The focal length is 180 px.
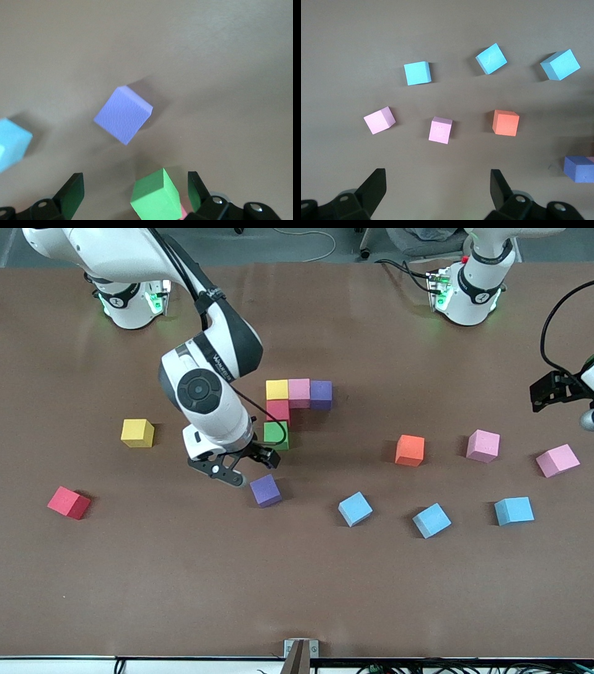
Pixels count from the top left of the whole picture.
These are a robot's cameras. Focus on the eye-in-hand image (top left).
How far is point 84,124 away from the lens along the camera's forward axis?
31.9cm

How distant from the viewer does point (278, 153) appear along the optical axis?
0.988ft

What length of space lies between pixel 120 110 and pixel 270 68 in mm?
242

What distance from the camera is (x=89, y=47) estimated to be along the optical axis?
291mm

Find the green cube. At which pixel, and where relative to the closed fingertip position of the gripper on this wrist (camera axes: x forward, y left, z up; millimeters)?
[154, 195], offset (103, -21, -68)

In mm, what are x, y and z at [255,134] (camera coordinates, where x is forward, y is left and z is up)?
(298, -182, -41)

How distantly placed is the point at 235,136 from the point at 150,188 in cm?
16.7

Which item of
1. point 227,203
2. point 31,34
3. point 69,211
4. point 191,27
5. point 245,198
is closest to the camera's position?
point 227,203

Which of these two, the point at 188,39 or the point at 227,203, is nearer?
the point at 227,203

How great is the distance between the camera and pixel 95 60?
0.295m

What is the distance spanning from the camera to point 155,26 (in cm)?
27.7

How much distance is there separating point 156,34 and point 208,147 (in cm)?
20.9

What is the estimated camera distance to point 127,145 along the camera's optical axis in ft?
1.047

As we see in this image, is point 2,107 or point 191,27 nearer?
point 191,27

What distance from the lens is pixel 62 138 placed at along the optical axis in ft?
1.077

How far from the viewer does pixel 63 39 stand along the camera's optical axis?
29.2 cm

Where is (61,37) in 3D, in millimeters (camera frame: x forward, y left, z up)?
(292, 143, 122)

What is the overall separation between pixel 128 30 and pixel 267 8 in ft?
0.689
